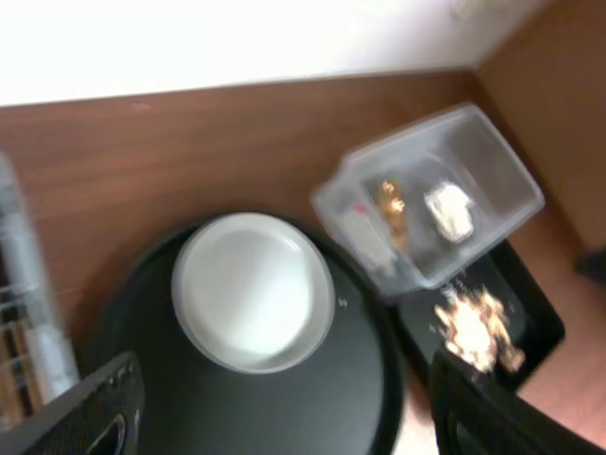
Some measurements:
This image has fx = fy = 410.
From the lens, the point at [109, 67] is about 478 millimetres away.
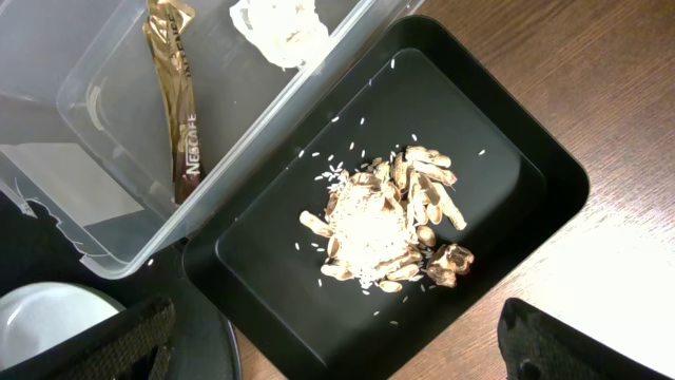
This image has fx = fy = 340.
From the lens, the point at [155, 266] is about 316 millimetres away.
